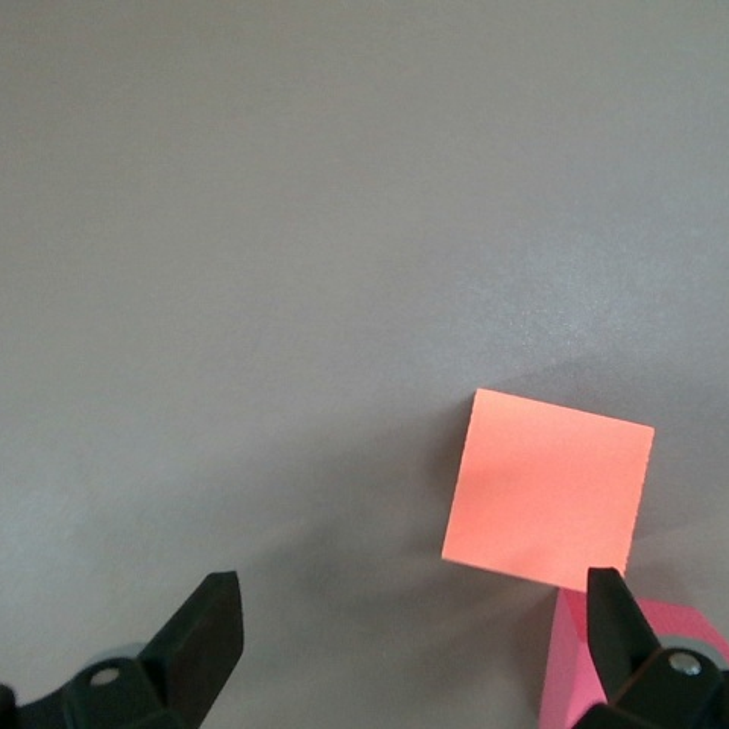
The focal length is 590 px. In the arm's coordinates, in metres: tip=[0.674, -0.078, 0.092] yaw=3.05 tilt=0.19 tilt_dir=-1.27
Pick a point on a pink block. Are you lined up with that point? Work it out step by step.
Pink block: at (573, 687)
Where the gripper would land: (443, 514)
Offset right in the picture ~ 0.049 m
Offset up in the picture ~ -0.048 m
Picture right, in the arm's axes = (cos(yaw), sin(yaw)) = (cos(3.05), sin(3.05)) = (-0.996, 0.091)
Picture up, in the arm's axes = (-sin(yaw), cos(yaw)) = (-0.091, -0.996)
Move = offset right * picture right + offset up * picture up = 0.049 * (-0.996, 0.091) + (-0.048) * (-0.091, -0.996) = (-0.044, 0.052) m
Goal = tip + move = (0.674, -0.078) + (-0.044, 0.052) = (0.630, -0.026) m
Distance to move = sqrt((-0.044)**2 + 0.052**2) = 0.068 m
Lined up (within 0.02 m)? 0.068 >= 0.02, so no
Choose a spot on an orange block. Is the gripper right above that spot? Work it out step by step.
Orange block: at (552, 474)
Where the gripper would land: (443, 514)
Offset right in the picture ~ 0.043 m
Offset up in the picture ~ 0.025 m
Picture right, in the arm's axes = (cos(yaw), sin(yaw)) = (cos(3.05), sin(3.05)) = (-0.996, 0.091)
Picture up, in the arm's axes = (-sin(yaw), cos(yaw)) = (-0.091, -0.996)
Move = offset right * picture right + offset up * picture up = 0.043 * (-0.996, 0.091) + 0.025 * (-0.091, -0.996) = (-0.045, -0.021) m
Goal = tip + move = (0.674, -0.078) + (-0.045, -0.021) = (0.629, -0.099) m
Distance to move = sqrt((-0.045)**2 + (-0.021)**2) = 0.050 m
Lined up (within 0.02 m)? 0.050 >= 0.02, so no
